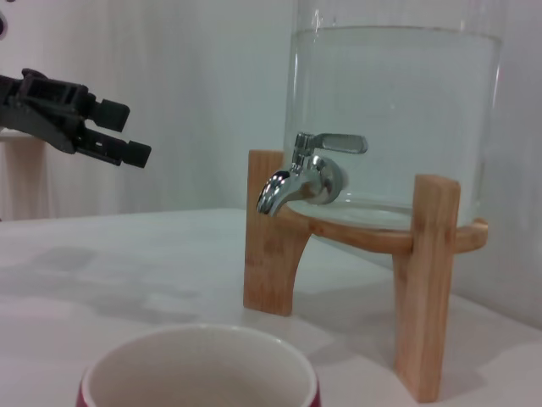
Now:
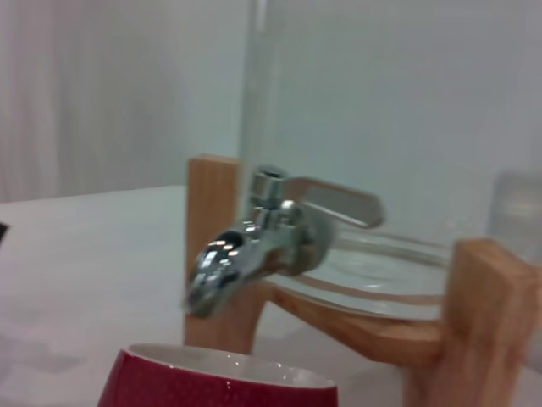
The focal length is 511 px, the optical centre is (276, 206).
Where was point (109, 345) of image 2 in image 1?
[188, 294]
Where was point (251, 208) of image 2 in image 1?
[294, 156]
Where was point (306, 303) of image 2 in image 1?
[328, 225]
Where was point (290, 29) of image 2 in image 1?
[316, 55]
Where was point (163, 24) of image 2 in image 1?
[219, 77]
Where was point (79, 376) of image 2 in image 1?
[170, 309]
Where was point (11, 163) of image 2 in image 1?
[77, 205]
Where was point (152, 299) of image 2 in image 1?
[216, 272]
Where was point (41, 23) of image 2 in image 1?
[112, 83]
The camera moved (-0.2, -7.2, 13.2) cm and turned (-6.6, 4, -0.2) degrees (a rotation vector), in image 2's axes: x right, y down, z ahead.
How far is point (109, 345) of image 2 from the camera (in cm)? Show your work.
In image 1: (188, 294)
Lens distortion: small
Corrected for the turn = (188, 294) rotated by (6.6, -4, 0.2) degrees = (152, 235)
Parallax in y = 235 − 345 = -110 px
Pixels from centre = 235 − 206 = 29 px
Depth = (focal length × move down − pixels from centre × move ahead) / parallax = (511 × (-7.2) − 29 × 13.2) / (-110) = (-3679.2 − 382.8) / (-110) = -4062 / (-110) = 36.9 cm
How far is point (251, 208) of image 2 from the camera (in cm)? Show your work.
In image 1: (294, 156)
Lens distortion: small
Corrected for the turn = (294, 156) rotated by (6.6, -4, 0.2) degrees = (259, 96)
Parallax in y = 96 − 208 = -112 px
Pixels from centre = 96 − 206 = -110 px
Depth = (focal length × move down − pixels from centre × move ahead) / parallax = (511 × (-7.2) − (-110) × 13.2) / (-112) = (-3679.2 − (-1452)) / (-112) = -2227.2 / (-112) = 19.9 cm
